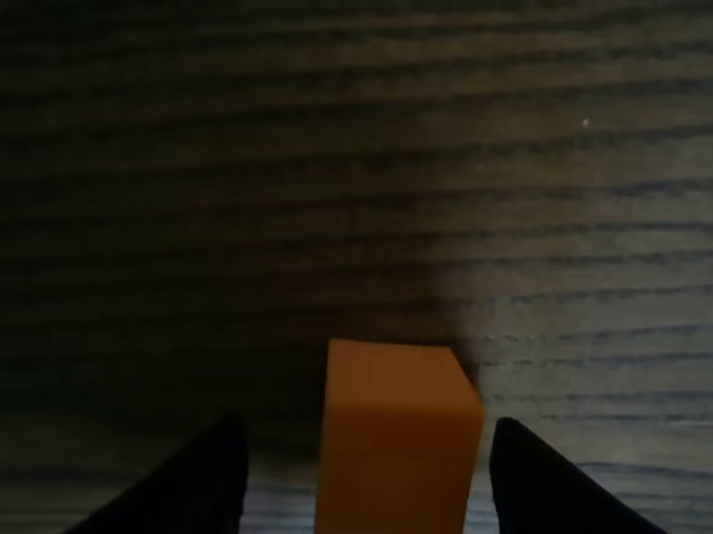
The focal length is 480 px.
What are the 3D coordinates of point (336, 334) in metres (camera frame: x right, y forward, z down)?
(-0.004, 0.101, 0.014)

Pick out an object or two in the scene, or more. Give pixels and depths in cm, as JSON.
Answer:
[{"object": "orange cube", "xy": [397, 447], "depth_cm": 7.7}]

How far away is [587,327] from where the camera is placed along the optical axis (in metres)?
0.106

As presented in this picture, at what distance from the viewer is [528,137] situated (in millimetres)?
95

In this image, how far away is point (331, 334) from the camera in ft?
0.333

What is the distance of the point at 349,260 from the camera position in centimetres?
9.8

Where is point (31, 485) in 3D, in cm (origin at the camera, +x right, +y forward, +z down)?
(-7.3, 10.8, 4.9)

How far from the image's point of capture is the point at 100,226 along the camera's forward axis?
0.095m

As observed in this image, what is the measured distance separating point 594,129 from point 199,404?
0.100m

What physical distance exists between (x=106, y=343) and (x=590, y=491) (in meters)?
0.093

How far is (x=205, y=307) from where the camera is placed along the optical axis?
99mm

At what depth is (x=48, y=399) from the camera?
10.3cm

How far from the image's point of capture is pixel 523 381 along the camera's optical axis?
0.108 m

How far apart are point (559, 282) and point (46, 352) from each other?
109mm

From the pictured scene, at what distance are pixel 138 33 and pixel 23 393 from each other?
0.255 ft
